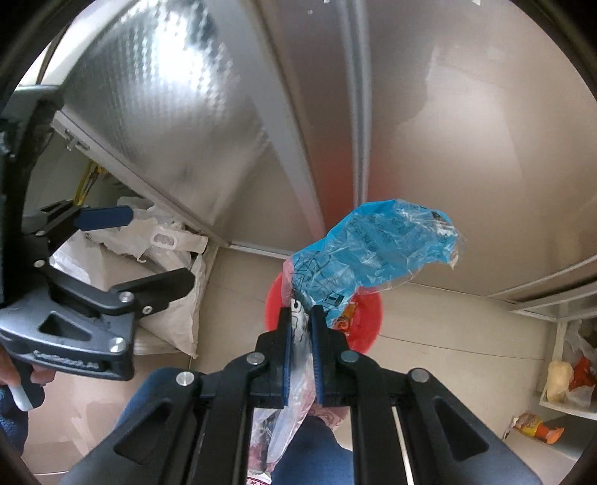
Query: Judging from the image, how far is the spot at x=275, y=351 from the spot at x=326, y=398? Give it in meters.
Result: 0.027 meters
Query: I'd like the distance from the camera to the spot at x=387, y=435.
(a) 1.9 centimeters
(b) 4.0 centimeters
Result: (b)
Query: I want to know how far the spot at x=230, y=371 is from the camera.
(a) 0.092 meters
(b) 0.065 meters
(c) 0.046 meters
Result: (b)
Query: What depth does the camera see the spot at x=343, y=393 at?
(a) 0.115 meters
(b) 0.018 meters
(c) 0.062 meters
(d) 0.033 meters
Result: (c)
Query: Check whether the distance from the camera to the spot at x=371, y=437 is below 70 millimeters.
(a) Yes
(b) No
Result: (a)
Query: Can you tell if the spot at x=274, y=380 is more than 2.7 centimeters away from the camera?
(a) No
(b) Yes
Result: (b)
